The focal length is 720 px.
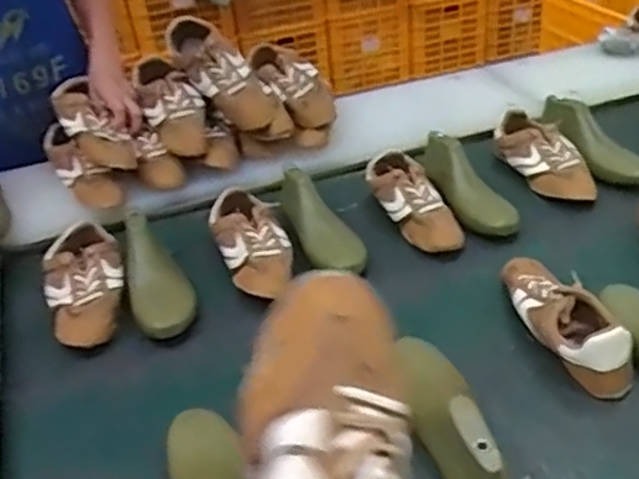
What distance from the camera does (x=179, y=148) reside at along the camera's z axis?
1274 millimetres

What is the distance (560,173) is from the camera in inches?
46.19

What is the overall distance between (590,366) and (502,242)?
1.079 feet

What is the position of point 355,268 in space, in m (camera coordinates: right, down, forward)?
(0.053, 0.043, 1.052)

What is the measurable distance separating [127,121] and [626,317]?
0.854m

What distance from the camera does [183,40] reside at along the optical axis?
1.336m

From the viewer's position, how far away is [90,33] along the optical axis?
152.0 cm

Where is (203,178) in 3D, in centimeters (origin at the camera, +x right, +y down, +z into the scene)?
(-20.4, -10.6, 129.8)

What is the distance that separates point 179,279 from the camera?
103.2 centimetres

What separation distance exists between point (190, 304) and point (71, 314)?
6.39 inches

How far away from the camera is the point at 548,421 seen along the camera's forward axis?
80.1cm

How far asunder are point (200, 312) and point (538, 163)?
0.639 meters

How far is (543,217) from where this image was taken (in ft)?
3.752

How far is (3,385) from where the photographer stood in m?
0.897

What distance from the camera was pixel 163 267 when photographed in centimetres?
104.1

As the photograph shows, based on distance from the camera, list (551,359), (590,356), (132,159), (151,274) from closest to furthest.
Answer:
(590,356), (551,359), (151,274), (132,159)

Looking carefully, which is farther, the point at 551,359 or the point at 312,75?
the point at 312,75

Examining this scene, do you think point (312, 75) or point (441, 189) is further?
point (312, 75)

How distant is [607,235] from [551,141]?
221 millimetres

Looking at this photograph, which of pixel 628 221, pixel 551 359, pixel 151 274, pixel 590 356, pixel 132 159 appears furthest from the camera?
pixel 132 159

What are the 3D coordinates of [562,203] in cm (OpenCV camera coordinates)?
(40.9, -6.1, 118.8)

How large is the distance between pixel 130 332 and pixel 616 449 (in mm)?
641

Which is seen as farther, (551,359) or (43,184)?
(43,184)
